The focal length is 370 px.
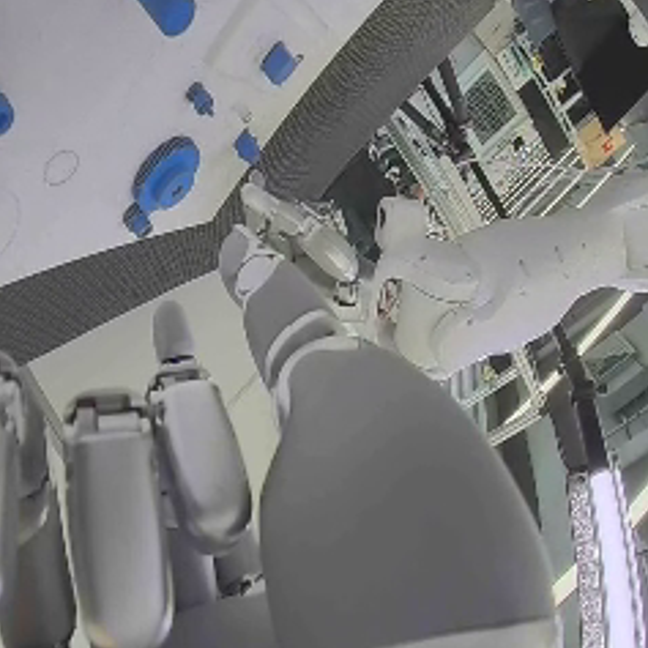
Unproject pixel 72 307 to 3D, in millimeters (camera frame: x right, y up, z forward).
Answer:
(-255, 19, 319)

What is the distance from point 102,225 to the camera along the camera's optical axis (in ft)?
0.863

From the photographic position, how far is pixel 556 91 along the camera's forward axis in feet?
11.313

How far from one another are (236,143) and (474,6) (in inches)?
17.58

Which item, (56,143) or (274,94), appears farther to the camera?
(274,94)

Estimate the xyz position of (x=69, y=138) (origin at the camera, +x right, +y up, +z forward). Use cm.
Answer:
(-14.3, 9.1, 17.2)

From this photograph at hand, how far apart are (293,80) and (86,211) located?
0.209 m

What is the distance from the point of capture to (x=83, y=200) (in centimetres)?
22.2

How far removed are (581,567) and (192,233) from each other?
2.387ft

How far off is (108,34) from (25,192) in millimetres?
92

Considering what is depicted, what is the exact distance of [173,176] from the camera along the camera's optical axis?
0.266 m

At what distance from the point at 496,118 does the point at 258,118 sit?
2.834 m

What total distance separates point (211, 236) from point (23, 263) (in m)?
0.300

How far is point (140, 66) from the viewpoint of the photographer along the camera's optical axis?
180 mm

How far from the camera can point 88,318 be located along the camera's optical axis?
364 millimetres

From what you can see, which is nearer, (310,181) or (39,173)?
(39,173)

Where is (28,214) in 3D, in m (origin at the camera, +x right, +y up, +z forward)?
(-0.184, 0.062, 0.183)

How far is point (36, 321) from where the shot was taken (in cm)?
27.5

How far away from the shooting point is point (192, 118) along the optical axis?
0.853ft

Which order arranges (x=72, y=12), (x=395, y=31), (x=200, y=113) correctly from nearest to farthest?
(x=72, y=12)
(x=200, y=113)
(x=395, y=31)

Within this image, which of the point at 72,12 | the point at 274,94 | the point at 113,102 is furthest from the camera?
the point at 274,94

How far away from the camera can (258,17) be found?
0.217 meters

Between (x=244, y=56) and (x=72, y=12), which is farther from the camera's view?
(x=244, y=56)
